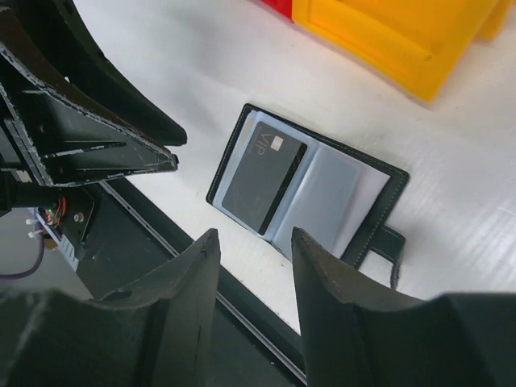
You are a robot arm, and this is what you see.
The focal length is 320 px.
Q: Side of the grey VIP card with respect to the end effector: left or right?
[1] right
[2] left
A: 1
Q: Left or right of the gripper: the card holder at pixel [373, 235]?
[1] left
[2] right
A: 2
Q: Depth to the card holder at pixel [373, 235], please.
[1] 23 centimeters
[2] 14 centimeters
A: 1
